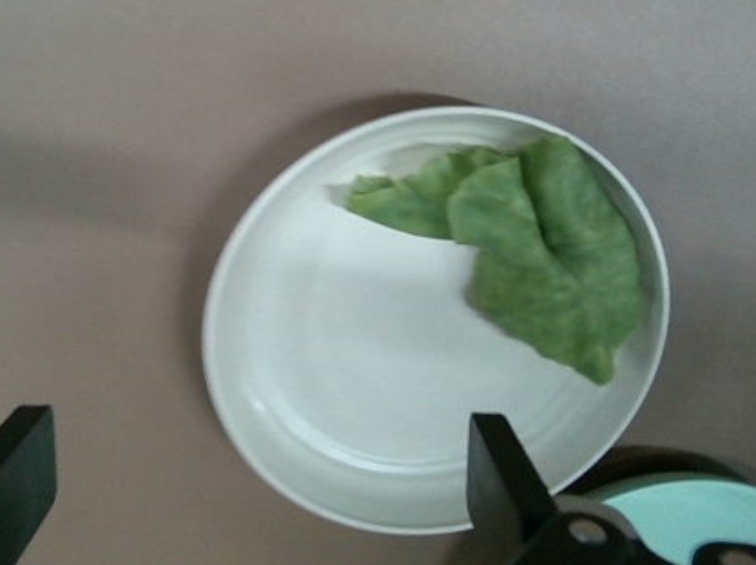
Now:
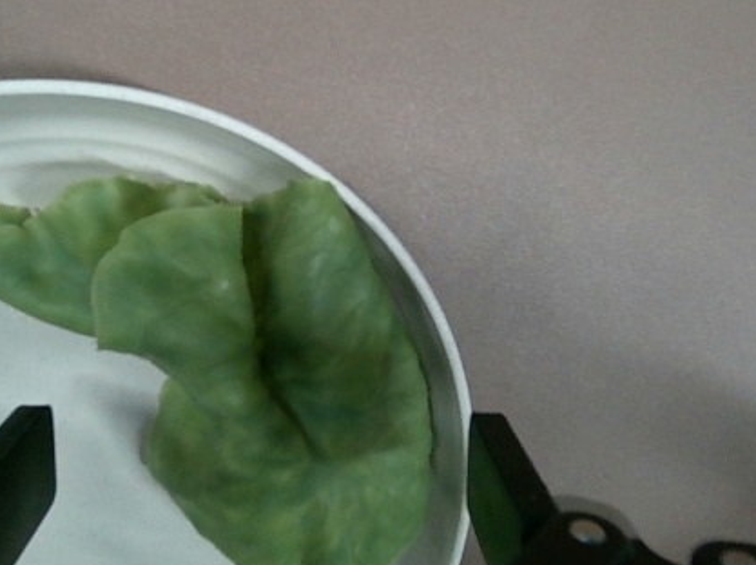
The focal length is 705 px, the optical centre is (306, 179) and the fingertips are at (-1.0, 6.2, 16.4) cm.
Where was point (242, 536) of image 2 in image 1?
[542, 331]
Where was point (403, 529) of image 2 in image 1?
[629, 321]
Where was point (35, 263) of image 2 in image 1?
[406, 206]
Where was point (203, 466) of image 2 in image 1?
[514, 297]
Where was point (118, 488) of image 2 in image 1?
[455, 318]
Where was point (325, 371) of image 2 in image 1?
[577, 237]
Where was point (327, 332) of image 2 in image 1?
[576, 217]
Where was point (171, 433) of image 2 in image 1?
[489, 283]
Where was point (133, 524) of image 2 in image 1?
[467, 337]
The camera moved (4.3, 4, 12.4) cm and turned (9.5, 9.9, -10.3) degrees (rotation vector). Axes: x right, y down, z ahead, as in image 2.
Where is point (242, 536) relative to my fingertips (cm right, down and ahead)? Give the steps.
Match in image 1: (542, 331)
Lens distortion: small
With the camera's turn undone = (542, 331) rotated by (-9.5, -9.9, 10.3) degrees = (381, 480)
Parallax in x = 381 - 242 = 139 px
Pixels from centre = 381 - 306 = 75 px
Depth = (focal length × move right - pixels from centre × move ahead) / parallax = (705 × 4.3 - 75 × 12.4) / 139 = (3031.5 - 930) / 139 = 2101.5 / 139 = 15.1 cm
Right of the camera = (x - centre x) × depth / focal length = (242 - 306) × 15.1 / 705 = -1.4 cm
Down from the camera = (y - centre y) × depth / focal length = (536 - 179) × 15.1 / 705 = 7.6 cm
From the fingertips = (right, down, depth) - fingertips = (-1.4, 7.6, 15.1) - (-1.0, 6.2, 16.4) = (-0.4, 1.4, -1.3) cm
Is that point where the fingertips would close? maybe
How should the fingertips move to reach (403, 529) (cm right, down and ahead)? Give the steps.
Match in image 1: (629, 321)
Lens distortion: small
With the camera's turn undone = (629, 321) rotated by (-9.5, -9.9, 10.3) degrees = (464, 481)
Parallax in x = 464 - 403 = 61 px
Pixels from centre = 464 - 306 = 158 px
Depth = (focal length × move right - pixels from centre × move ahead) / parallax = (705 × 4.3 - 158 × 12.4) / 61 = (3031.5 - 1959.2) / 61 = 1072.3 / 61 = 17.6 cm
Right of the camera = (x - centre x) × depth / focal length = (403 - 306) × 17.6 / 705 = 2.4 cm
Down from the camera = (y - centre y) × depth / focal length = (529 - 179) × 17.6 / 705 = 8.7 cm
From the fingertips = (right, down, depth) - fingertips = (2.4, 8.7, 17.6) - (-1.0, 6.2, 16.4) = (3.4, 2.5, 1.2) cm
Is that point where the fingertips would close? no
